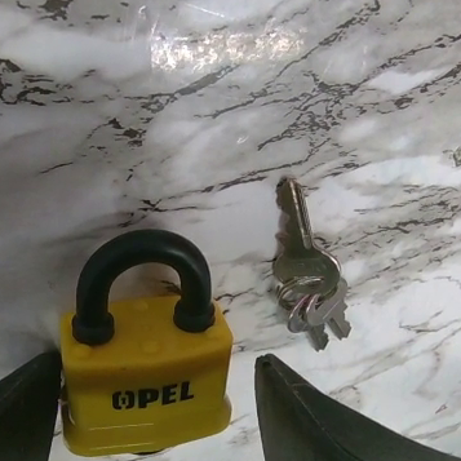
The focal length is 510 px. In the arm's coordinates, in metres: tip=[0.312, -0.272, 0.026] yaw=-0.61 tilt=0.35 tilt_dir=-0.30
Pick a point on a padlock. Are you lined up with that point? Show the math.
Padlock: at (143, 359)
Where the gripper would land: (156, 361)
Offset right in the picture ~ -0.007 m
Offset up in the picture ~ 0.020 m
Picture right, in the arm's axes = (cos(yaw), sin(yaw)) = (cos(-0.61), sin(-0.61)) = (0.820, -0.573)
Picture up, in the arm's axes = (-sin(yaw), cos(yaw)) = (0.573, 0.820)
Move = offset right * picture right + offset up * picture up = -0.007 * (0.820, -0.573) + 0.020 * (0.573, 0.820) = (0.006, 0.020) m
New position = tip + move = (0.312, -0.272) + (0.006, 0.020) = (0.318, -0.252) m
Distance to move = sqrt(0.006**2 + 0.020**2) = 0.021 m
Lined up (within 0.02 m)? 0.021 >= 0.02, so no
